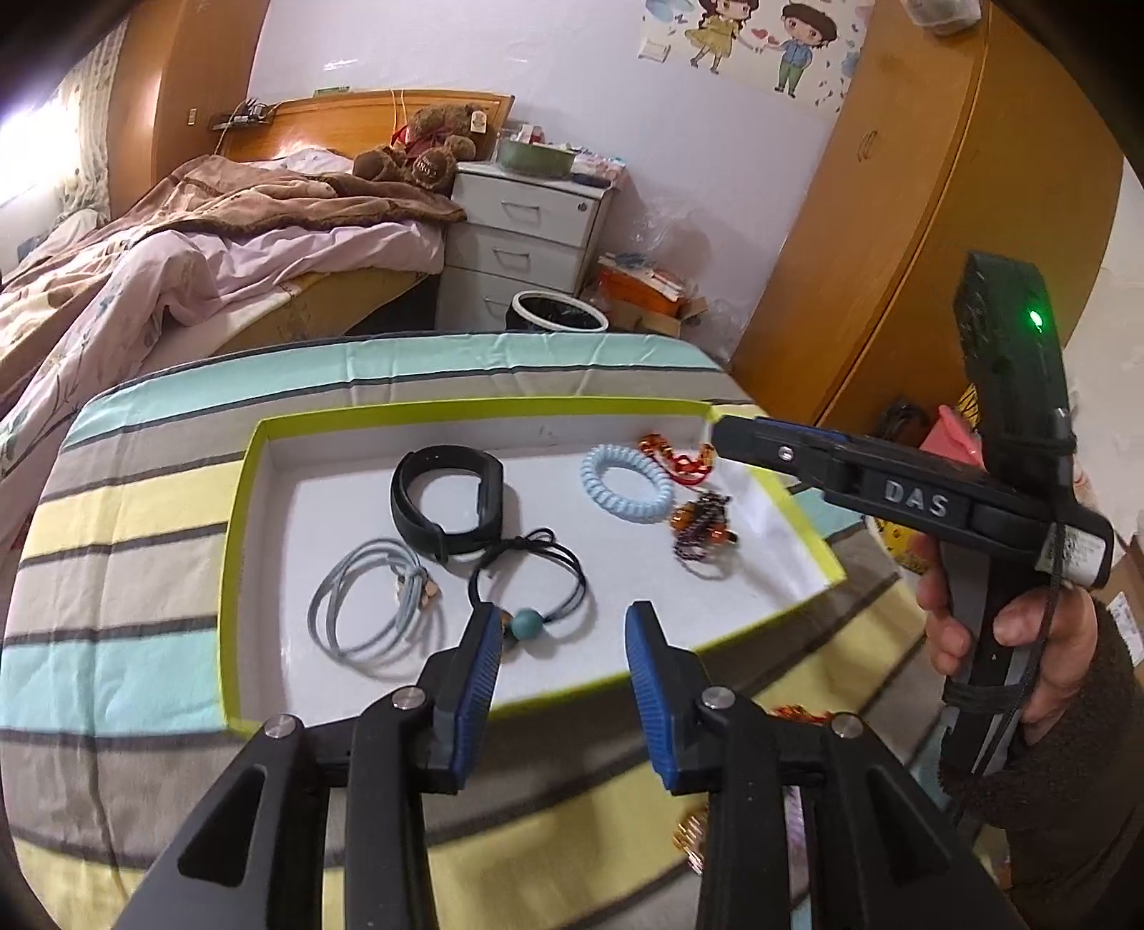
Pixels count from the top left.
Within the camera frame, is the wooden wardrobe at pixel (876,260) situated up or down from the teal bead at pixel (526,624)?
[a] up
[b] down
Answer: a
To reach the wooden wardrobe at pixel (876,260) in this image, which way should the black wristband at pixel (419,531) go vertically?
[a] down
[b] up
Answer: b
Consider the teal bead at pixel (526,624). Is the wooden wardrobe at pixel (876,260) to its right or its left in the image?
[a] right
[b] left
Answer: a
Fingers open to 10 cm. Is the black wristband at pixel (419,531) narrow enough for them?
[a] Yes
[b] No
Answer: a
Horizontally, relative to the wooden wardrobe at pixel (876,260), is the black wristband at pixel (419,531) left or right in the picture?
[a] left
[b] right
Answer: a
